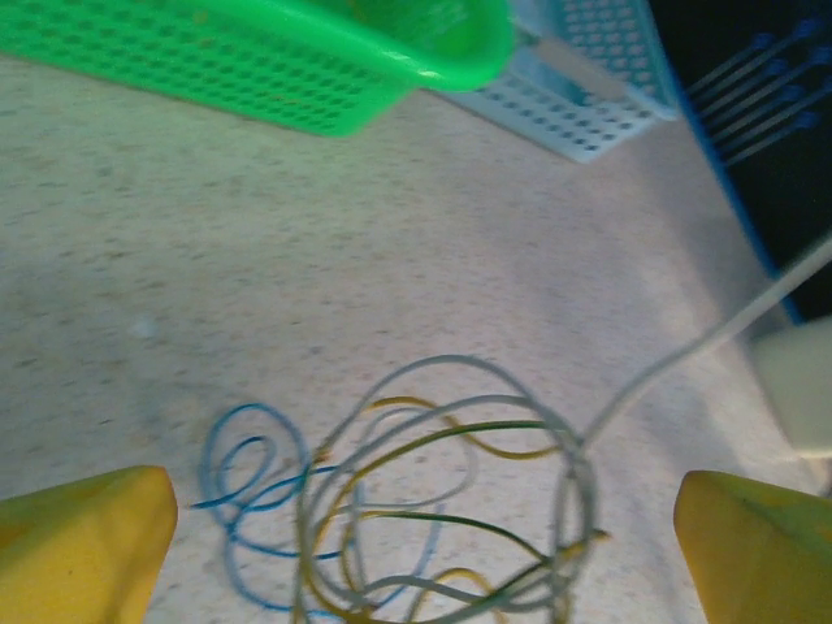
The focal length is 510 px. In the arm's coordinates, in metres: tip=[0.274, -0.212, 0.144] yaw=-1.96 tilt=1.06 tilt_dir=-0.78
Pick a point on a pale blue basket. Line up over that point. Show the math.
Pale blue basket: pixel (533, 100)
Spot straight below the gripper: (229, 529)
Error right in the picture ≈ 0.151 m
Error up in the picture ≈ 0.285 m
Picture right, in the arm's axes = (cos(yaw), sin(yaw)) = (cos(-1.96), sin(-1.96)) = (-0.379, -0.925)
Picture up, in the arm's axes = (-sin(yaw), cos(yaw)) = (0.925, -0.379)
Move = error right · picture right + error up · picture up = 0.151 · (-0.379, -0.925) + 0.285 · (0.925, -0.379) = (0.206, -0.248) m
Target = tip + move = (0.274, -0.212) + (0.206, -0.248) = (0.480, -0.460) m
Distance to move = √(0.206² + (-0.248)²) = 0.322 m
Already lined up (within 0.02 m)? 0.322 ≥ 0.02, so no
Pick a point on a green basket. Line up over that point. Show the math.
Green basket: pixel (313, 65)
Spot straight below the gripper: (229, 529)
Error right in the picture ≈ -0.014 m (measured parallel to the ground, though from here the point appears right of the landing spot)
Error up in the picture ≈ 0.177 m
Picture right, in the arm's axes = (cos(yaw), sin(yaw)) = (cos(-1.96), sin(-1.96)) = (-0.379, -0.925)
Picture up, in the arm's axes = (-sin(yaw), cos(yaw)) = (0.925, -0.379)
Move = error right · picture right + error up · picture up = -0.014 · (-0.379, -0.925) + 0.177 · (0.925, -0.379) = (0.169, -0.054) m
Target = tip + move = (0.274, -0.212) + (0.169, -0.054) = (0.443, -0.266) m
Distance to move = √(0.169² + (-0.054)²) = 0.177 m
Already lined up (within 0.02 m)? 0.177 ≥ 0.02, so no
